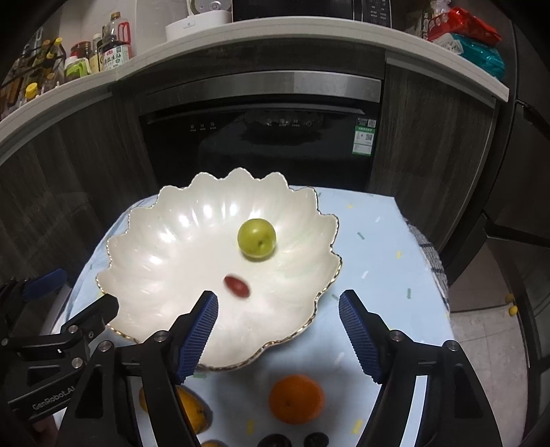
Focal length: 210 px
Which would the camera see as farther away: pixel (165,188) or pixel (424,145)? pixel (424,145)
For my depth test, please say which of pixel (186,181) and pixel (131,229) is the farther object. pixel (186,181)
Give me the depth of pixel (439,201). approx. 44 centimeters
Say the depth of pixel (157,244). approx. 27 centimeters
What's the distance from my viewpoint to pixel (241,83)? approx. 34 centimeters
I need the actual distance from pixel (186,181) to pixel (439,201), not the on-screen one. approx. 70 centimeters
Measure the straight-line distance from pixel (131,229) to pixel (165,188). approx. 8 centimeters
